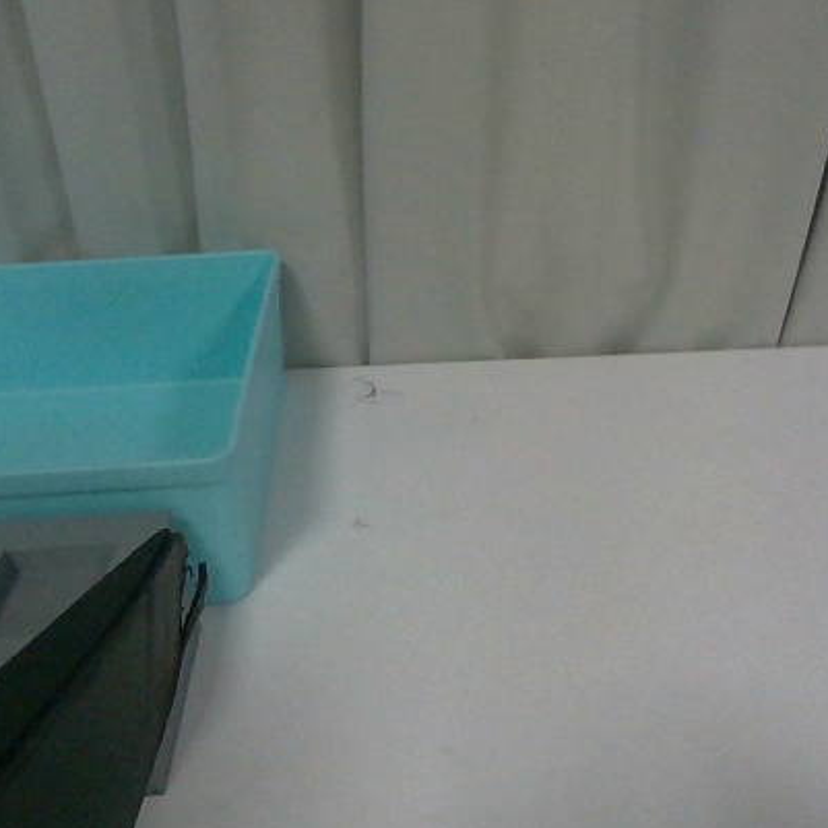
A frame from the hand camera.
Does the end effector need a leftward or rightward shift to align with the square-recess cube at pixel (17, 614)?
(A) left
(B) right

A

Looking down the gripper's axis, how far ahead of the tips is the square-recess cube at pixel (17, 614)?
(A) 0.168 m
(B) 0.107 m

A

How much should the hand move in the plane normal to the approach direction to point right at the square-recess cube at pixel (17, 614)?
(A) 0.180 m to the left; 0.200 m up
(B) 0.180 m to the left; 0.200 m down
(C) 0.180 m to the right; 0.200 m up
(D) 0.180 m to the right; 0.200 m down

B

